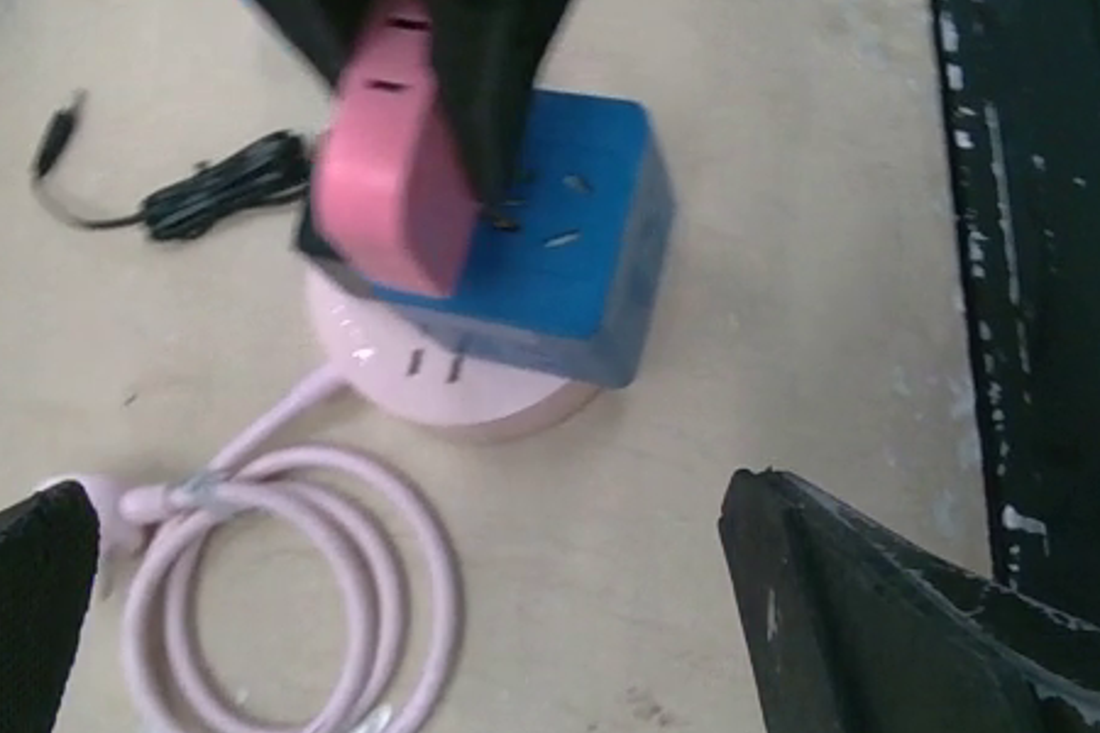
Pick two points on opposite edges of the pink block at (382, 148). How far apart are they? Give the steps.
Real size ~ 2.5 cm
Edge pixels: (315, 166), (447, 131)
Size in pixels = sqrt((447 - 315)**2 + (166 - 131)**2) = 137 px
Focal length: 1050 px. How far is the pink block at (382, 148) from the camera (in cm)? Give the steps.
Depth = focal length * real size / size in pixels = 1050 * 2.5 / 137 = 19.2 cm
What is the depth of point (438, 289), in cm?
21.7
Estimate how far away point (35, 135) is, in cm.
41.3
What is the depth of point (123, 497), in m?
0.341
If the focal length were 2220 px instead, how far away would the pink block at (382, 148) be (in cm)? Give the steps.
Depth = focal length * real size / size in pixels = 2220 * 2.5 / 137 = 40.5 cm
